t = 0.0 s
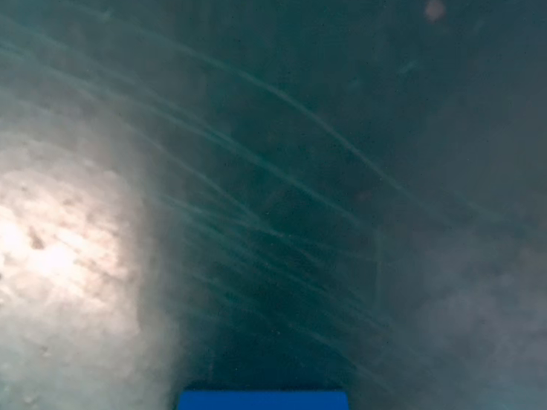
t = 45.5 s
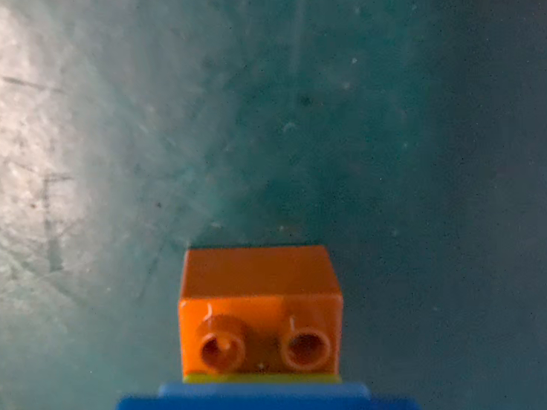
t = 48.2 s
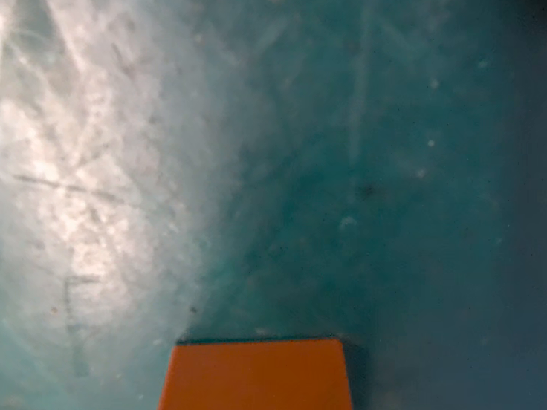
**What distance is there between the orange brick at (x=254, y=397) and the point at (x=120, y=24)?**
57 millimeters

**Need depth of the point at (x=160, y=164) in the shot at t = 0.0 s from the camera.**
75 millimeters

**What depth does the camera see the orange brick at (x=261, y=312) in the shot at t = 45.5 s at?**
91 millimeters

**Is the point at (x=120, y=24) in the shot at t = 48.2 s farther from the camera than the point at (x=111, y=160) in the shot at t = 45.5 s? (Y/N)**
N

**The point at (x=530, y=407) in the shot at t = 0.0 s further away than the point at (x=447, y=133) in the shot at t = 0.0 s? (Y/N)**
Y

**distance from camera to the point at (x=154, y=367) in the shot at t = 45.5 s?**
120 millimeters

